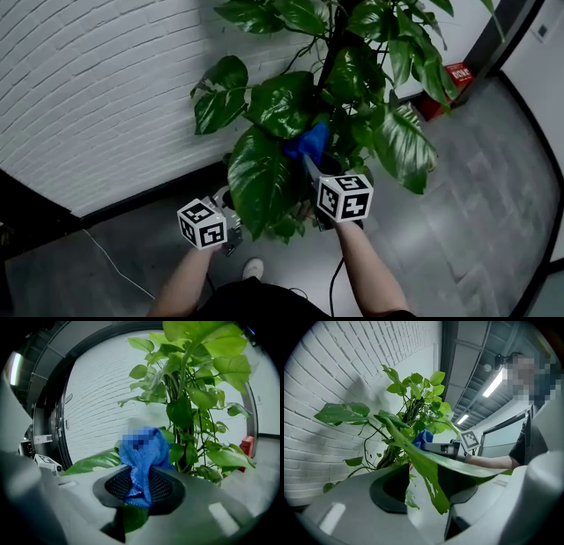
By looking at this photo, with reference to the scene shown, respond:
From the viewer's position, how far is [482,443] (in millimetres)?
2491

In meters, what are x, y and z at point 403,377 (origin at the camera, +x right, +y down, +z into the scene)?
(-0.227, -0.627, 0.611)

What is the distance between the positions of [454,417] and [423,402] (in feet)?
13.06

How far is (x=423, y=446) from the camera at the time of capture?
0.734 ft

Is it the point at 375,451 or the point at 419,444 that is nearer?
the point at 419,444

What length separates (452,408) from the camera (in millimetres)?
2863

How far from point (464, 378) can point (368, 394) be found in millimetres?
2186

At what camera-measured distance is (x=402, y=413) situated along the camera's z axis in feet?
1.79

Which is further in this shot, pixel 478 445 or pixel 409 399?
pixel 409 399

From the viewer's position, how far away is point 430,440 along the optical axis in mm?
241

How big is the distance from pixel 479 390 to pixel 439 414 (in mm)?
2476

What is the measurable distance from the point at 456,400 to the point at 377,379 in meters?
2.67

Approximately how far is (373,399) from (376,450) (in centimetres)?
55.2

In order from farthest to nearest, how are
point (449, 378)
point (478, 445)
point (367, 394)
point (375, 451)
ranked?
point (449, 378), point (375, 451), point (367, 394), point (478, 445)

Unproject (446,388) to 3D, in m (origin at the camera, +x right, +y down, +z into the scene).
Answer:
(0.794, -1.586, 2.086)

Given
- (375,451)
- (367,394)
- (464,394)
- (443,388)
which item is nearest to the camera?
(367,394)

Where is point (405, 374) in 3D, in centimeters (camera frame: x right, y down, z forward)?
(-21.1, -67.4, 61.0)

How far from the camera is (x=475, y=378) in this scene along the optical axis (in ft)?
4.66

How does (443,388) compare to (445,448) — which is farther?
(443,388)

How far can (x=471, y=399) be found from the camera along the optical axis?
88.93 inches

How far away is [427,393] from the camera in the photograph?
0.60 meters

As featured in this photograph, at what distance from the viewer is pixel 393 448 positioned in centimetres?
38.0

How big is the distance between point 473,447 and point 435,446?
0.12 meters
